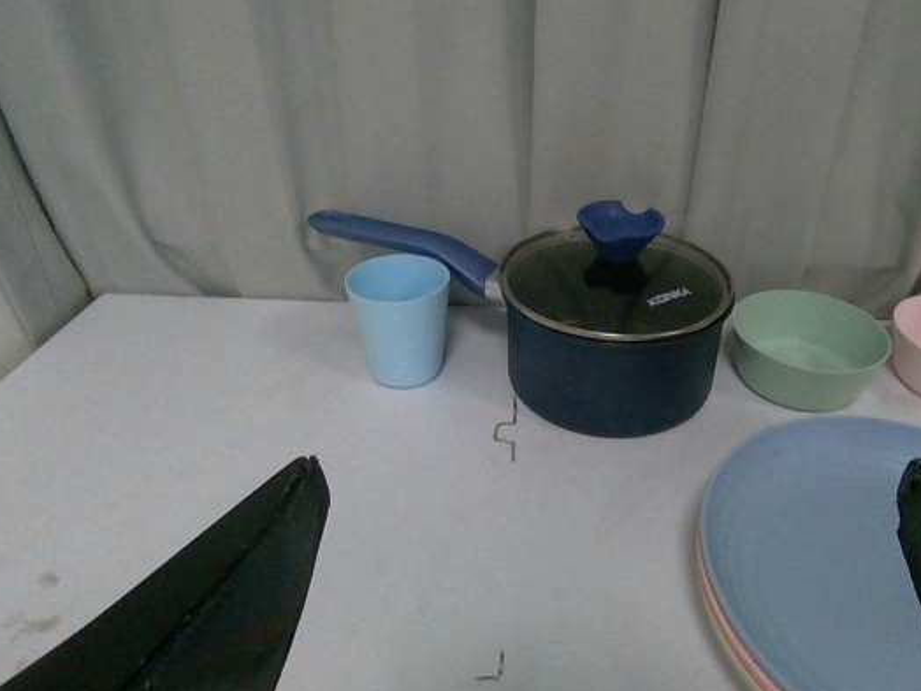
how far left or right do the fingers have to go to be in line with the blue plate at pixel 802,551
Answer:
14.5 cm right.
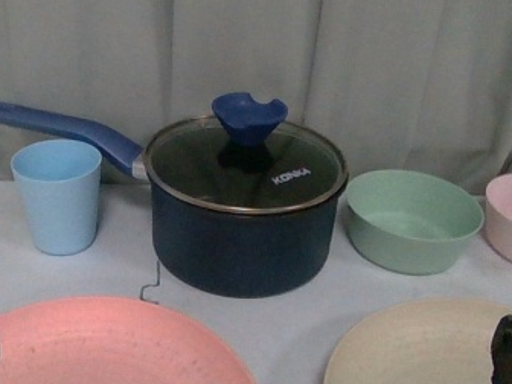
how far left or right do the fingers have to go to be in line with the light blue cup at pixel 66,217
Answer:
10.2 cm left.
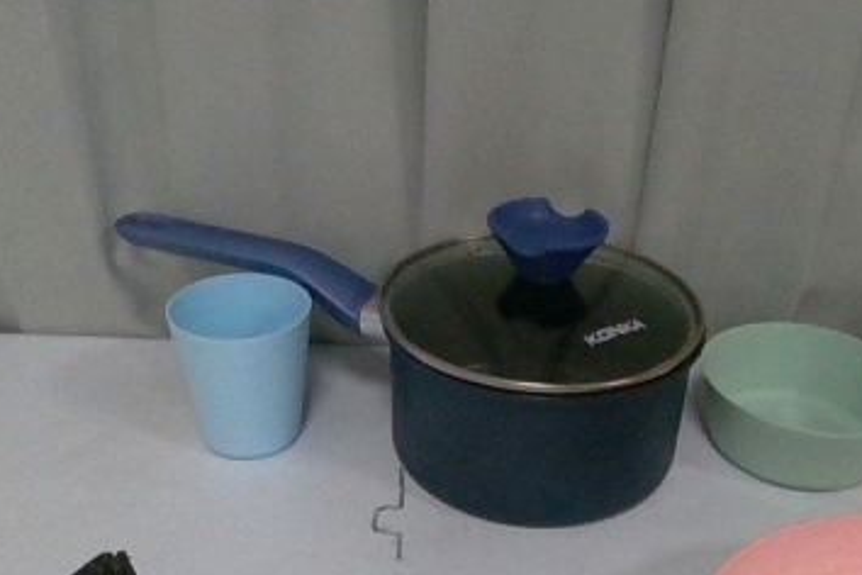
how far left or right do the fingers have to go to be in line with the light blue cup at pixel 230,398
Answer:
11.2 cm left.
